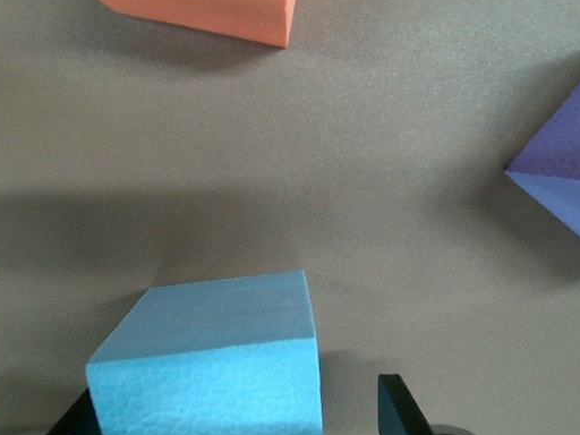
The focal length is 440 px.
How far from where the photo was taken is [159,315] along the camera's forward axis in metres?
0.14

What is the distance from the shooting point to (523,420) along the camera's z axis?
0.18m

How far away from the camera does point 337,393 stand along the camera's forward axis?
17.6 centimetres

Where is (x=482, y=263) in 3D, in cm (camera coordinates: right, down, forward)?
(7.3, 1.7, 16.7)

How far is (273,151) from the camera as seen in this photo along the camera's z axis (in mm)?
160

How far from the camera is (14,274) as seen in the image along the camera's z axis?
0.17 m

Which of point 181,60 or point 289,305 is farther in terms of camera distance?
point 181,60

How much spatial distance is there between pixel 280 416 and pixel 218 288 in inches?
2.31

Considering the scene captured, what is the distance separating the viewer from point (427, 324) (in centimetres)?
17.1

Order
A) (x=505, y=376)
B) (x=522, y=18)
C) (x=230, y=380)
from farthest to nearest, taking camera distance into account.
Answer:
(x=505, y=376), (x=522, y=18), (x=230, y=380)

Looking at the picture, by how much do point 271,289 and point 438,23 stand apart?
10.9 centimetres

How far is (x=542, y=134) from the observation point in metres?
0.16

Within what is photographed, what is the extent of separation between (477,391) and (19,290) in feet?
0.61

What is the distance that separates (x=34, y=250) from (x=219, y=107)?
0.295 feet

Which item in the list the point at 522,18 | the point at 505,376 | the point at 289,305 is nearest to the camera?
the point at 289,305

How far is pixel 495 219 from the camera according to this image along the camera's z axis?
165mm

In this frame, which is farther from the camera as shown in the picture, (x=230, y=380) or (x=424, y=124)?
(x=424, y=124)

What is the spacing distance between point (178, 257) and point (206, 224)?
0.02 metres

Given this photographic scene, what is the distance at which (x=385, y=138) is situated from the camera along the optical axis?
16.0 centimetres

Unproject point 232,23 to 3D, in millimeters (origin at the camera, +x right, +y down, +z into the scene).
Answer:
(-17, -59, 133)

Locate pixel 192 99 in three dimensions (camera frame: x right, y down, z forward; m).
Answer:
(-0.035, -0.042, 0.156)

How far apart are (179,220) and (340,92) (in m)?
0.07
